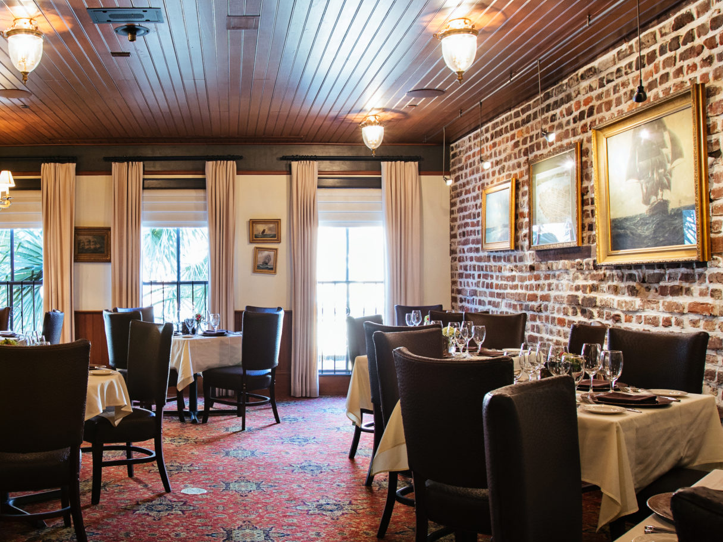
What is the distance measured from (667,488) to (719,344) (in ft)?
5.59

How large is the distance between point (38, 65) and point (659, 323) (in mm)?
5037

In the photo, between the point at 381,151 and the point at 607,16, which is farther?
the point at 381,151

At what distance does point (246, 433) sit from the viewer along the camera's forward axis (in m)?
6.24

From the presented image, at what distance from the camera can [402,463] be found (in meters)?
3.58

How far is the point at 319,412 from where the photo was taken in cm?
753

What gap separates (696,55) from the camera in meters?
4.80

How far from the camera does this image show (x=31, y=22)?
4.44m

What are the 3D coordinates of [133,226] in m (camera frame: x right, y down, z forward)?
(-2.85, -0.56, 8.35)

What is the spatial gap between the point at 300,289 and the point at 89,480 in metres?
4.56

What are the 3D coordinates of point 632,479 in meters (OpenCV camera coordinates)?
(1.01, 0.81, 2.92)

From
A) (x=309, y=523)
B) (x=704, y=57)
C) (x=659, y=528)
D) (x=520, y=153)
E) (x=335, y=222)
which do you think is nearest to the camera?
(x=659, y=528)

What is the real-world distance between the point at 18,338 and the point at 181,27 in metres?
2.74

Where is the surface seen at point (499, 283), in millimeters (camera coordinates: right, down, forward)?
(1364, 144, 7684)

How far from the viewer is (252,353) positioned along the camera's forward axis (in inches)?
255

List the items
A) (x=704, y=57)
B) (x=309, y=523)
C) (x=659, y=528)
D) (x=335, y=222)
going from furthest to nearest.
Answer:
(x=335, y=222), (x=704, y=57), (x=309, y=523), (x=659, y=528)

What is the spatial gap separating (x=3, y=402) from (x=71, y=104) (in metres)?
4.53

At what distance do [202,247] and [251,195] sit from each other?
36.5 inches

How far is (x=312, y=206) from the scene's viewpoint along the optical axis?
880 centimetres

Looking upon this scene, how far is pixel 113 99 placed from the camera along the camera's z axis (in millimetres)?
6502

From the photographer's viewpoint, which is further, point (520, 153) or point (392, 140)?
point (392, 140)

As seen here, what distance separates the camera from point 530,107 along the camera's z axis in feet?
22.9
